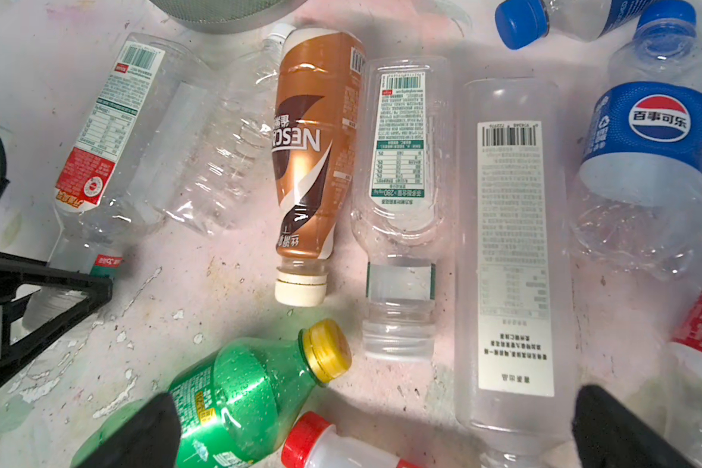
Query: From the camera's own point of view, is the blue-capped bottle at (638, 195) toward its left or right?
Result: Right.
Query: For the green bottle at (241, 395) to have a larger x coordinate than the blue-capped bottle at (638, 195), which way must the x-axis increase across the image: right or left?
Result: Left.
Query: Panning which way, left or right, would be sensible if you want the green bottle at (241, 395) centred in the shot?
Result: Left.
